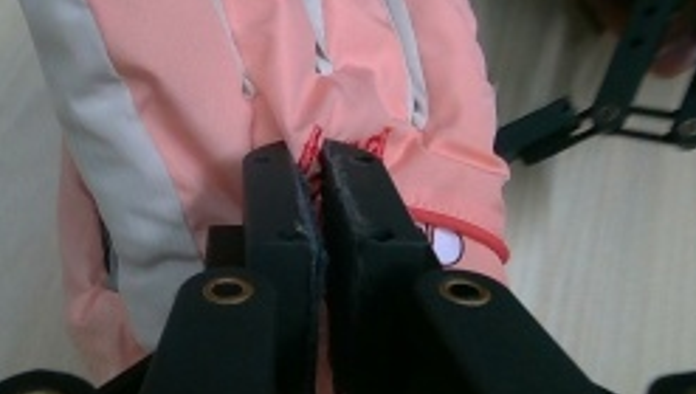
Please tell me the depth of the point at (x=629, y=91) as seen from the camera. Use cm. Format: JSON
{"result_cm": 19.9}
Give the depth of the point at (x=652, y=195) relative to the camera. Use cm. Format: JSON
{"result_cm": 26.0}
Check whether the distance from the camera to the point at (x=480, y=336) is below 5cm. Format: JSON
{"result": false}
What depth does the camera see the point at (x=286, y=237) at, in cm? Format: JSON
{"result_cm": 8.0}
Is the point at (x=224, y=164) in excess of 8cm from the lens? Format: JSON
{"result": true}
